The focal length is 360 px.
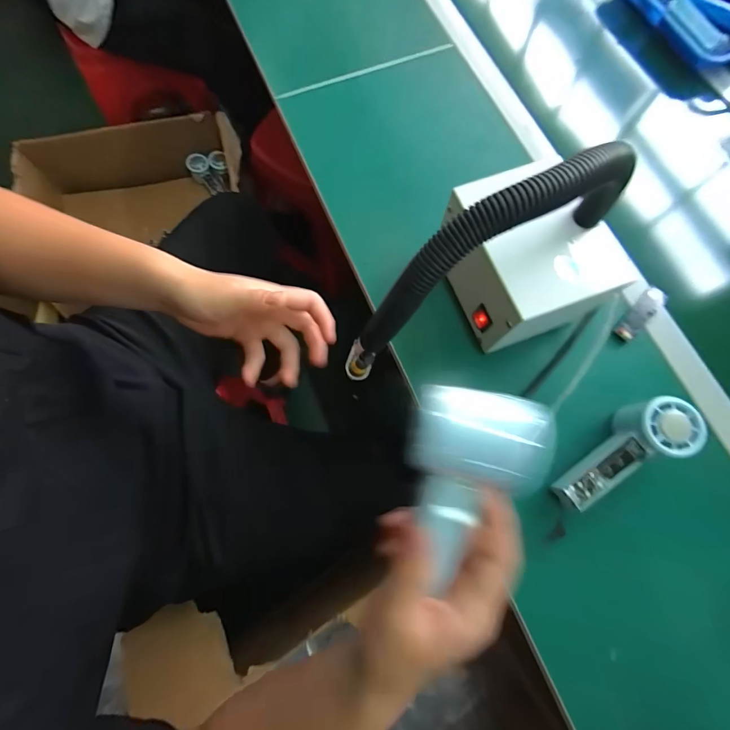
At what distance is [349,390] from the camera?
118.4 centimetres

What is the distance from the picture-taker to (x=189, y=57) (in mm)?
929

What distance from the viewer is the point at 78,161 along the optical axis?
978mm

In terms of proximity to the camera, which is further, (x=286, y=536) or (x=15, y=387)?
(x=286, y=536)

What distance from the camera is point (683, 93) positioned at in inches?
25.48

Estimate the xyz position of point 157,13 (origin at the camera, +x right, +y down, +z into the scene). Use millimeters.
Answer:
(-480, -811, 826)

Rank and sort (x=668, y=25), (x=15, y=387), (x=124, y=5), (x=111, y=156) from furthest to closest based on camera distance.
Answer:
(x=111, y=156), (x=124, y=5), (x=668, y=25), (x=15, y=387)

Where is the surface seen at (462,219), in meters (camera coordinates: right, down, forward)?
(0.068, -0.102, 0.250)

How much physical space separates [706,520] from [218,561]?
667 mm

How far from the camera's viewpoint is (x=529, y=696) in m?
0.576

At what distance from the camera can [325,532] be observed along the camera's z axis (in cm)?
53.2

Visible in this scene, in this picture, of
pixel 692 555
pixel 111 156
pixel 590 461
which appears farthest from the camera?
pixel 111 156

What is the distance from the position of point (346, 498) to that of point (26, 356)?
16.91 inches

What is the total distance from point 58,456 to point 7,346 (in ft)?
0.310

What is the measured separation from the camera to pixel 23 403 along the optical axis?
10.74 inches

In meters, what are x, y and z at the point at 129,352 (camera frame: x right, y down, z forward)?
(-0.331, -0.018, 0.504)

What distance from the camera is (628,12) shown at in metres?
0.636

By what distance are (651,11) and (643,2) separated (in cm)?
2.2

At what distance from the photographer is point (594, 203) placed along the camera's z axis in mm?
334

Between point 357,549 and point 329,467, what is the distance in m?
0.132

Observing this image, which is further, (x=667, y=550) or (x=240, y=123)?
(x=240, y=123)

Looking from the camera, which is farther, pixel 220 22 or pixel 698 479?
pixel 220 22

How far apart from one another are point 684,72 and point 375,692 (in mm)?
998
